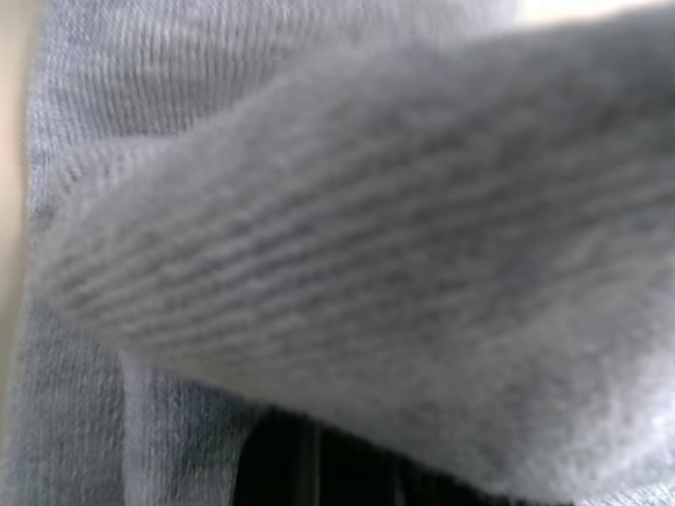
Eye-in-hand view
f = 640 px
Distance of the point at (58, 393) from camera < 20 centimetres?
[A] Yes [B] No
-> [A] Yes
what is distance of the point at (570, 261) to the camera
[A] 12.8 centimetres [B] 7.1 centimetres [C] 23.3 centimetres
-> [B] 7.1 centimetres
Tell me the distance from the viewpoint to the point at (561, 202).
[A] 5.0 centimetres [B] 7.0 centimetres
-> [B] 7.0 centimetres
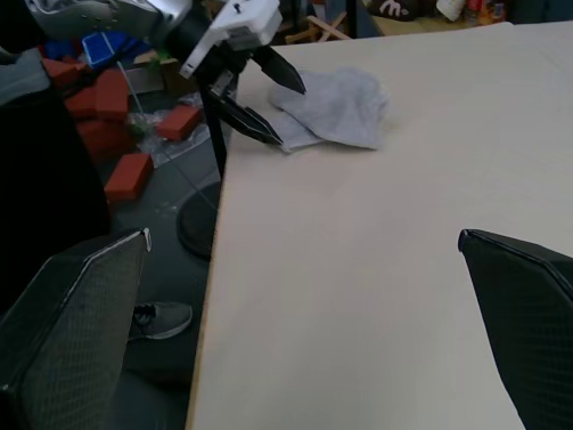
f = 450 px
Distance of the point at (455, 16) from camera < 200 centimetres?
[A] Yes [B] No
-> [A] Yes
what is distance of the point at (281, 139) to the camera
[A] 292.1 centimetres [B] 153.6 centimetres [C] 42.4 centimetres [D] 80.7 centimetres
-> [C] 42.4 centimetres
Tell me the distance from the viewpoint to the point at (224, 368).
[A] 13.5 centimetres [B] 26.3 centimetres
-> [B] 26.3 centimetres
